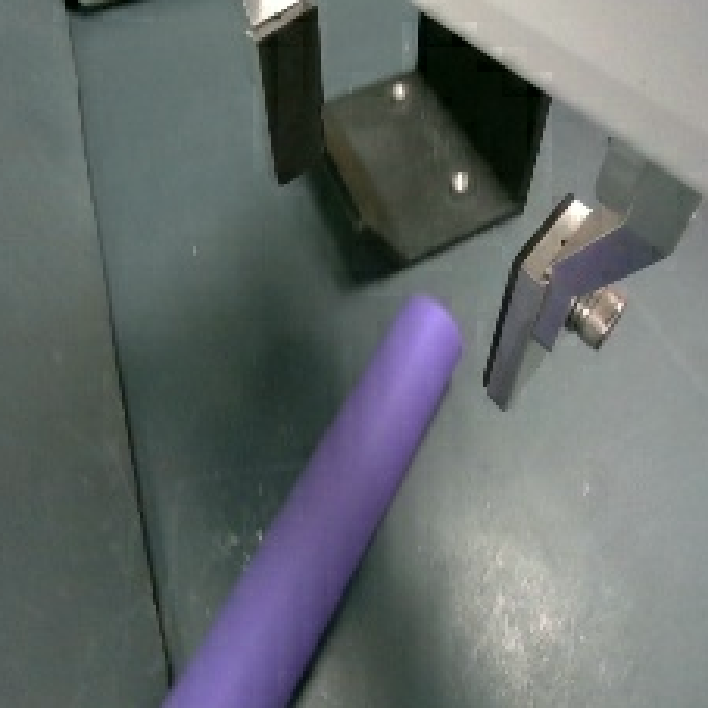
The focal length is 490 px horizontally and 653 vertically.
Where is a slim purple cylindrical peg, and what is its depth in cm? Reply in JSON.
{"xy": [241, 684], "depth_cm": 14.7}
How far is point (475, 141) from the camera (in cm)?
29.2
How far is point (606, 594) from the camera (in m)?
0.19
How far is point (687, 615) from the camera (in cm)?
18.4
